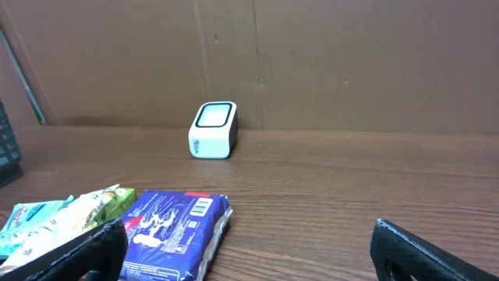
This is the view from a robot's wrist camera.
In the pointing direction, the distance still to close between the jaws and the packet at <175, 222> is 154 millimeters.
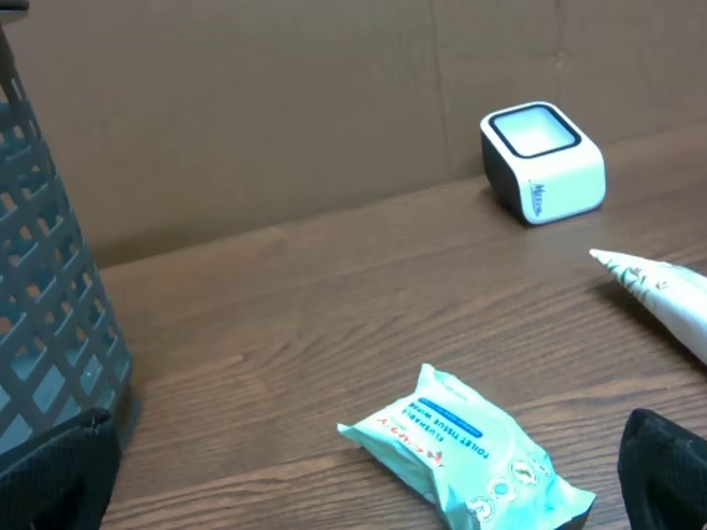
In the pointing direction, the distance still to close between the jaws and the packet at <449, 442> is 112 millimeters.
